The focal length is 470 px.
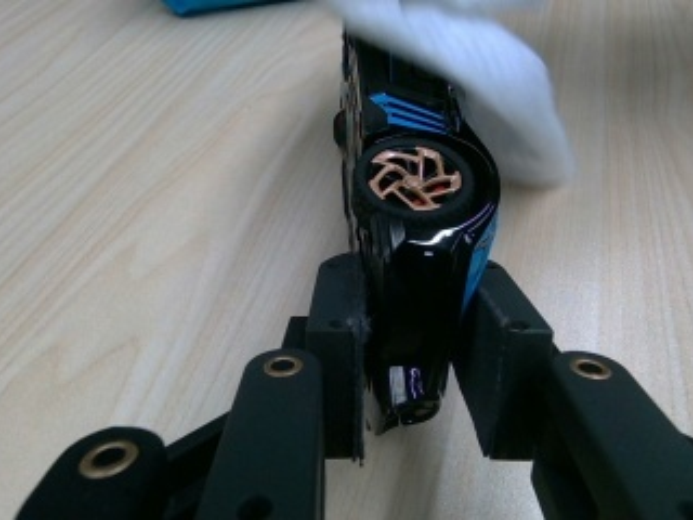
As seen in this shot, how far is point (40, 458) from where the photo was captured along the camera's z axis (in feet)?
0.403

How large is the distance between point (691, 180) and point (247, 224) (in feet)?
0.537

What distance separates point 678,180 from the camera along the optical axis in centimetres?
16.9

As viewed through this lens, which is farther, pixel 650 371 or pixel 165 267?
pixel 165 267

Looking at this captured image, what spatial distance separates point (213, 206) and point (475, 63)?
0.380 feet

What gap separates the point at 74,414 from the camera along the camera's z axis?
0.129 metres

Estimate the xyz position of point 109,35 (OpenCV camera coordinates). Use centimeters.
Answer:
(-12.5, -11.8, 25.2)

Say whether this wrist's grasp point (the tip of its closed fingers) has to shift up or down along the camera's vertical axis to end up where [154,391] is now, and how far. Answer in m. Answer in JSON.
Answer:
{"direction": "down", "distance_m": 0.029}

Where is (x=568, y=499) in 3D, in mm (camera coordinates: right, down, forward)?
(30, 33, 62)

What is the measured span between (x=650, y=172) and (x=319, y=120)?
132 mm

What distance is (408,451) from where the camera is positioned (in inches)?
4.64

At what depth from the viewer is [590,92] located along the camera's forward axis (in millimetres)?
203

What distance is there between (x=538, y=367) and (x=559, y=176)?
0.404 feet

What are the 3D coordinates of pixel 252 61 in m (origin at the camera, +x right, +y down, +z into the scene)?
(-0.046, -0.097, 0.231)

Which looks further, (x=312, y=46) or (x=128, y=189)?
(x=312, y=46)

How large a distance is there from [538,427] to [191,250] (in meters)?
0.124

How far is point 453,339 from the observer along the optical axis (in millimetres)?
83

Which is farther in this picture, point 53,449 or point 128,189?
point 128,189

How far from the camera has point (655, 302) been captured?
0.456 feet

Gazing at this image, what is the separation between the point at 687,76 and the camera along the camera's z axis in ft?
0.679

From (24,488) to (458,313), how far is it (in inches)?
4.58

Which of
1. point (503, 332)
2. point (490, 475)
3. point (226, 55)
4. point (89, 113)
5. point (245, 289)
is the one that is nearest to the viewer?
point (503, 332)

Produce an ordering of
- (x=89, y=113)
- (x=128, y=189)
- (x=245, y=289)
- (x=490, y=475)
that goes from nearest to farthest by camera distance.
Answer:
(x=490, y=475) < (x=245, y=289) < (x=128, y=189) < (x=89, y=113)

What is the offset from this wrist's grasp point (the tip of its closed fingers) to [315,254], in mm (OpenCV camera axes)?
(-25, -9, 44)

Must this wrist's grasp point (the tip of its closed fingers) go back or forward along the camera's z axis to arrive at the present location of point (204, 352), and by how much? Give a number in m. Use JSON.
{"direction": "forward", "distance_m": 0.025}

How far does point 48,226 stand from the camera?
0.171 meters

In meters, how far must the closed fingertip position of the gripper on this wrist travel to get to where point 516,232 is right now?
0.065
